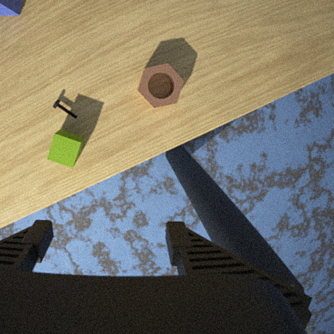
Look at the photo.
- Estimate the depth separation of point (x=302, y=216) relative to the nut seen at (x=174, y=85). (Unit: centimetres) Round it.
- 118 centimetres.
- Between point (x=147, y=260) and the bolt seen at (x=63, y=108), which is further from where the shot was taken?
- Point (x=147, y=260).
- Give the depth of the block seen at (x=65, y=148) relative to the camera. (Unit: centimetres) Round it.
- 26 centimetres.
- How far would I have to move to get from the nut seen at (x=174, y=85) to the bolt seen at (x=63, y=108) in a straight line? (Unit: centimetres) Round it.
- 11 centimetres.
